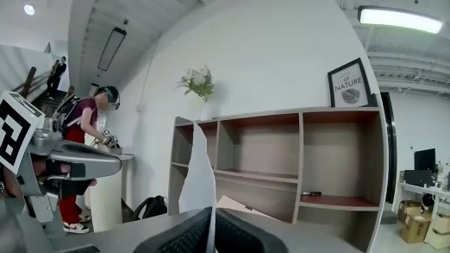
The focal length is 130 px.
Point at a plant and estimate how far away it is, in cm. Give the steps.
Position in the image: (198, 82)
Edge pixels: (186, 74), (212, 92)
Apparent size = sqrt((212 - 186)**2 + (92 - 74)**2) = 32 px
Physical size ~ 16.7 cm
Distance from the camera = focal length * physical size / apparent size = 130 * 16.7 / 32 = 67.8 cm
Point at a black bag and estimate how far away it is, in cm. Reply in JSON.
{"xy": [154, 205], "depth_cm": 80.2}
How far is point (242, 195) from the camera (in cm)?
58.8
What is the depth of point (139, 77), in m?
1.807
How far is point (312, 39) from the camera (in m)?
0.458
